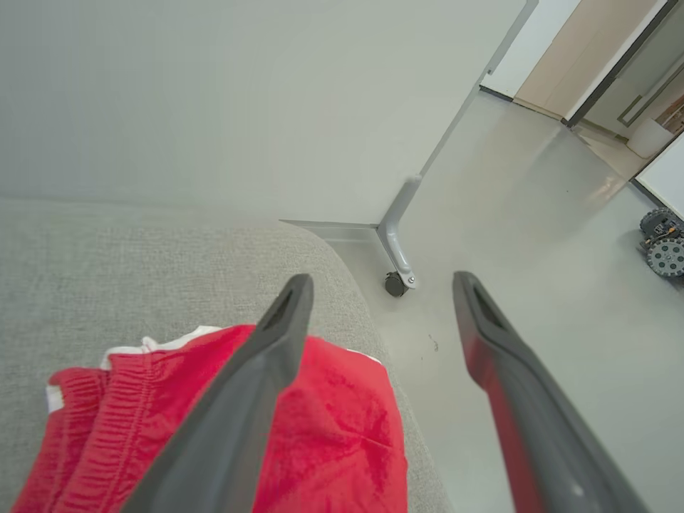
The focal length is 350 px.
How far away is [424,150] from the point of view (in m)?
0.812

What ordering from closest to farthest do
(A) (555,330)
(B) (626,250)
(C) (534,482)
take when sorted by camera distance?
1. (C) (534,482)
2. (A) (555,330)
3. (B) (626,250)

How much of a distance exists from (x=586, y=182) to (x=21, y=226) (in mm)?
2882

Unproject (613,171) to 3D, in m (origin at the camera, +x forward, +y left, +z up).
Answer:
(2.792, -2.322, 0.732)

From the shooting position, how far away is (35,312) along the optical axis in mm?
209

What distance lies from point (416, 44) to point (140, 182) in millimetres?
541

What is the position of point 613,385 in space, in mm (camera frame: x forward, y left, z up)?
(1064, -885, -424)

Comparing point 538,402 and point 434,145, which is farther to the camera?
point 434,145

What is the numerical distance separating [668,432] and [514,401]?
145.5 centimetres

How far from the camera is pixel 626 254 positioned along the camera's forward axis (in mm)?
1776

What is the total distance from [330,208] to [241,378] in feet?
2.606

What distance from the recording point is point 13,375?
7.29 inches

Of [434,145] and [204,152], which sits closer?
[204,152]

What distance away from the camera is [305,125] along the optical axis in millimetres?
654

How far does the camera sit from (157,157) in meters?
0.608

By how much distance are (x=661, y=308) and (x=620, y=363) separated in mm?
672

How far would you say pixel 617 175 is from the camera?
2755 mm

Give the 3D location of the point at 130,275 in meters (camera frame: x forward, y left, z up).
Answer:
(0.248, 0.145, -0.013)

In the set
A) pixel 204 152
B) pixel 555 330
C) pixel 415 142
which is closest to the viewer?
pixel 204 152

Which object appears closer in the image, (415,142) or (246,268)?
(246,268)

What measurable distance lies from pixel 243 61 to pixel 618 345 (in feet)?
4.948

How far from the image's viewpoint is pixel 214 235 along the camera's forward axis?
308 millimetres

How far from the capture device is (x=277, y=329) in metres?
0.085
